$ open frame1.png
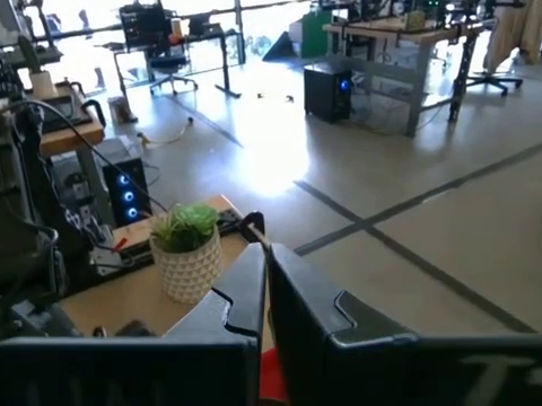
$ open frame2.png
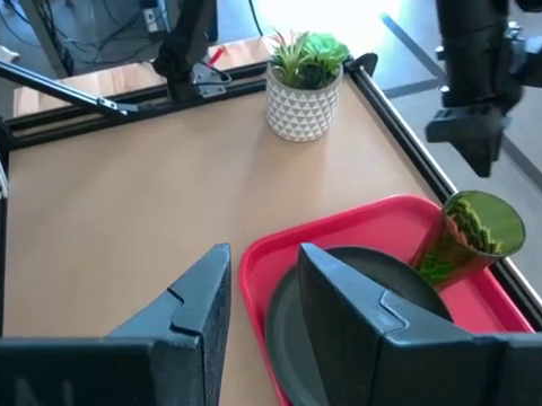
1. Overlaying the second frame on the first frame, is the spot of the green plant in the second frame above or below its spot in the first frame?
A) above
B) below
A
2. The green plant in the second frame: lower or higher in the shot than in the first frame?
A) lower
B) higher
B
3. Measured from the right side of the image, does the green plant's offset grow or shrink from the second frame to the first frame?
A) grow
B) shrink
A
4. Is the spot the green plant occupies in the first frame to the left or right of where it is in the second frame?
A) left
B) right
A
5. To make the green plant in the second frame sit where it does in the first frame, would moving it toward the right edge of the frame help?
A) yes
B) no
B
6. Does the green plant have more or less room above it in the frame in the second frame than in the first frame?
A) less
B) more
A
